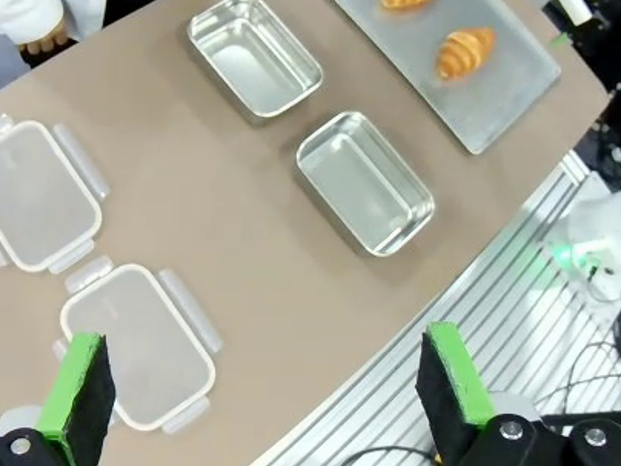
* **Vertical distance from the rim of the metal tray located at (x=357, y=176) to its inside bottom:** 5.1 centimeters
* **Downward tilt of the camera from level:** 69 degrees
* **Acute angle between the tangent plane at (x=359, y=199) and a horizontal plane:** 1 degree
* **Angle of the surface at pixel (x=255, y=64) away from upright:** 89 degrees
